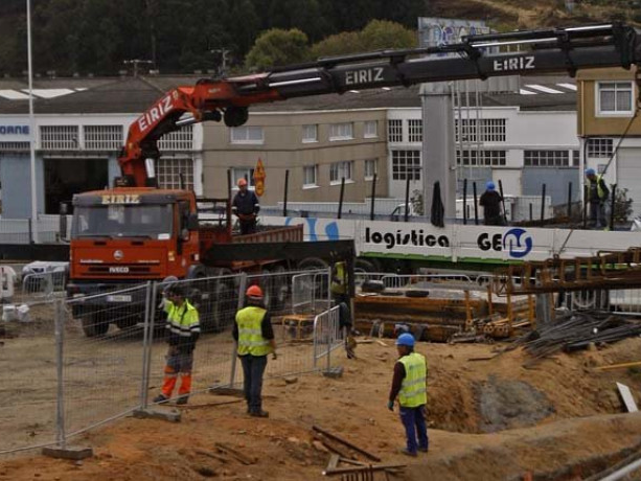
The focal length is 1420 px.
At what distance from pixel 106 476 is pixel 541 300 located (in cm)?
1292

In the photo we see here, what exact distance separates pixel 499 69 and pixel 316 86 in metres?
3.48

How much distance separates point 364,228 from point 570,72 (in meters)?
8.98

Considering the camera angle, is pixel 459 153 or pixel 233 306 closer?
pixel 233 306

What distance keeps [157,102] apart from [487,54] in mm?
6485

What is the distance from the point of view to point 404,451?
54.3 feet

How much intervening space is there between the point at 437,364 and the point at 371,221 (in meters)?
10.7

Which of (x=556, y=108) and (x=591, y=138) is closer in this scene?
(x=591, y=138)

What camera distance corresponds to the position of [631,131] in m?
48.7

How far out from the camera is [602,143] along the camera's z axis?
50283 mm

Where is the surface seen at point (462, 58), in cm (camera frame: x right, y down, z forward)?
(251, -322, 2506)

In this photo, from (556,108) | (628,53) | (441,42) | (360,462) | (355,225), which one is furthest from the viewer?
(556,108)

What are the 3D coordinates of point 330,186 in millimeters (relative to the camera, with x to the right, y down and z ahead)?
(430, -2210, 58470)

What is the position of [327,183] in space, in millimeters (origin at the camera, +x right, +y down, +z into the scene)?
(301, -2336, 58413)

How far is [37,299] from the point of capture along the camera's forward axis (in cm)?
2635

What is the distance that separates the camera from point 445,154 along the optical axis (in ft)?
124

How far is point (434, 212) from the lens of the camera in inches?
1206

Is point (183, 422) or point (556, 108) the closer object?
point (183, 422)

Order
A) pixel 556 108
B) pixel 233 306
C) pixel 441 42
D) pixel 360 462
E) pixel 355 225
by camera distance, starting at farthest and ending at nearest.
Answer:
pixel 556 108 > pixel 441 42 > pixel 355 225 > pixel 233 306 > pixel 360 462

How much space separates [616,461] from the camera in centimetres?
1746

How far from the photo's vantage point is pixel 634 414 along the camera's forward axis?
19.5 metres

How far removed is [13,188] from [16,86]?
16575 millimetres

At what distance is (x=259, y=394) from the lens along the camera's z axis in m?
17.0
